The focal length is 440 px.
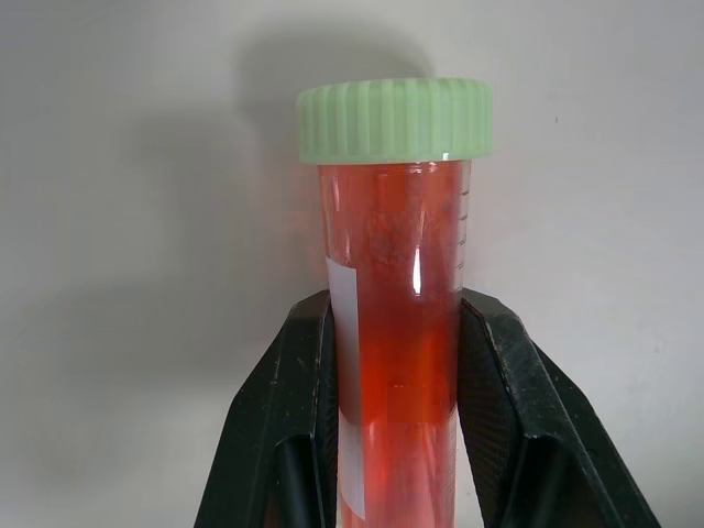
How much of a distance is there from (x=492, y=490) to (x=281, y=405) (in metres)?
0.035

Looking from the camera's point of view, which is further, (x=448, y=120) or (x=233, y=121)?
(x=233, y=121)

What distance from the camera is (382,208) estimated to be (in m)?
0.073

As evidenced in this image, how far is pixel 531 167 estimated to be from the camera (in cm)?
9.7

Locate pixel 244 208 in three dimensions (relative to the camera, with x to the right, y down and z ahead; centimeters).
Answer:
(-2.3, -1.3, 9.5)

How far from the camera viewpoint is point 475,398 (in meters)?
0.077

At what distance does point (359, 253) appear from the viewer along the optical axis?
76 mm

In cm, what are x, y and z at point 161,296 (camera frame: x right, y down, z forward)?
(-4.3, 0.7, 10.1)

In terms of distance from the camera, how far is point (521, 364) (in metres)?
0.067

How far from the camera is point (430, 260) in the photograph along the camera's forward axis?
7.6cm

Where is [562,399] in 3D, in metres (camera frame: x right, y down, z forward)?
(0.031, 0.019, 0.063)

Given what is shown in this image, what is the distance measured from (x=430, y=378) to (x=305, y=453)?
0.030 metres

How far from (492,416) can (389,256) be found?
30 millimetres

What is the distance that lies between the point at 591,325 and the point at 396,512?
6.8cm

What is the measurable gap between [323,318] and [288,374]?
1.5 centimetres

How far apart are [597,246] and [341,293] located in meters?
0.067

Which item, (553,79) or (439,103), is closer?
(439,103)

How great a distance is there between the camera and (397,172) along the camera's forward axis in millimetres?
72

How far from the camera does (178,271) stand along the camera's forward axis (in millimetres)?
99

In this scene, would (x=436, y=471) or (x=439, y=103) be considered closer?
(x=439, y=103)

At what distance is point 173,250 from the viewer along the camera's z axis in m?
0.097
